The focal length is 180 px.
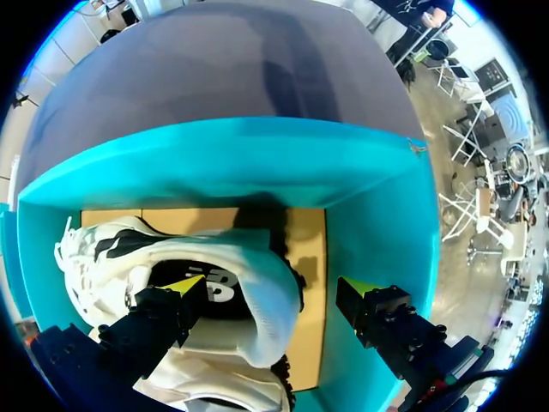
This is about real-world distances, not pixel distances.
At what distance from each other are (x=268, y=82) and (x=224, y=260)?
0.775ft

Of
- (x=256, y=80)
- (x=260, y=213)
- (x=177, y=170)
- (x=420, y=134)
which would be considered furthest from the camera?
(x=420, y=134)

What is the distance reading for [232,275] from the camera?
5.33 inches

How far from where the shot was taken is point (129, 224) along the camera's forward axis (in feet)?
0.485

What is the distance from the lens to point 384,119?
223 mm

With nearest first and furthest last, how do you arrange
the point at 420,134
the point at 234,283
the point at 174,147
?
the point at 174,147
the point at 234,283
the point at 420,134

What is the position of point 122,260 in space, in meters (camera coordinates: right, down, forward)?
(-0.097, 0.032, 0.083)

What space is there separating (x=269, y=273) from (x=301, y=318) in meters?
0.130

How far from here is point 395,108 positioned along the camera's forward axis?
0.229 m

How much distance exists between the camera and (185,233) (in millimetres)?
178

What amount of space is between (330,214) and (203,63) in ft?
0.967

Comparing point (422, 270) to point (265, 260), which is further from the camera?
point (265, 260)

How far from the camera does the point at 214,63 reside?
0.671ft

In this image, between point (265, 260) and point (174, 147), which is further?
point (265, 260)

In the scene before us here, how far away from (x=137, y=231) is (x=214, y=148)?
0.141 m

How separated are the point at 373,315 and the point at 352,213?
0.290ft

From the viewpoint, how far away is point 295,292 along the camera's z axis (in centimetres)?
9.8

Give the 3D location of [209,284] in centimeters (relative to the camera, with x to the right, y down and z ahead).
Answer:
(-5.2, 6.1, 13.4)

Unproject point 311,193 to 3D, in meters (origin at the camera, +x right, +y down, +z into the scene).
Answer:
(0.028, -0.012, 0.131)

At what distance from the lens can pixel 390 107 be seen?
228mm

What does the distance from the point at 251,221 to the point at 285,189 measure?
0.258 ft

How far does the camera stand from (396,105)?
0.231 m

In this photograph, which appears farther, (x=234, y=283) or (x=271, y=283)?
(x=234, y=283)
